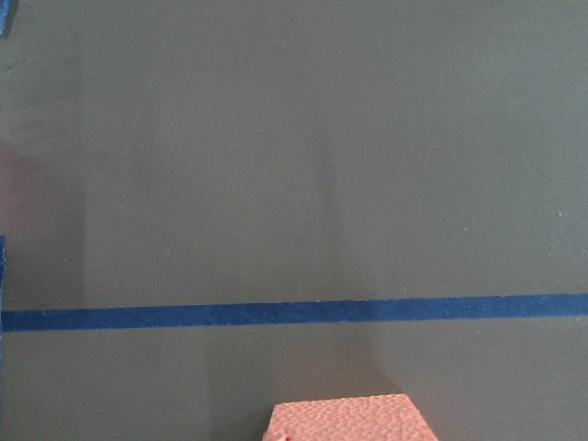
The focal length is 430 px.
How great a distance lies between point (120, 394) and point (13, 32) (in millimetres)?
193

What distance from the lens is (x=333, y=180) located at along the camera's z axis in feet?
0.67

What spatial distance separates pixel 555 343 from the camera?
0.19m

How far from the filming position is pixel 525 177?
19.9 centimetres

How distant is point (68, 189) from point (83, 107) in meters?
0.04

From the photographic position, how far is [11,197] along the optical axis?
21.2 cm

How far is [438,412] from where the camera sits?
19.0cm

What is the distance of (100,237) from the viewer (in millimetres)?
207

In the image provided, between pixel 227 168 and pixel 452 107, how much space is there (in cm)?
11.2

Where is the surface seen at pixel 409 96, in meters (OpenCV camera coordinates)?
(0.056, -0.061, 0.206)

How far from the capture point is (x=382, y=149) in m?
0.20

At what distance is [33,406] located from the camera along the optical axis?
0.20 metres

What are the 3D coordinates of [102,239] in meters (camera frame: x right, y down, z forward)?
(-0.093, 0.008, 0.207)

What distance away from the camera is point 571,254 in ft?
0.64

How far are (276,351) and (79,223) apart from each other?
0.373 feet

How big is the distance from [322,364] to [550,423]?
0.10 metres

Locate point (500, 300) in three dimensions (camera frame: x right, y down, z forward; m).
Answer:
(0.094, 0.036, 0.194)
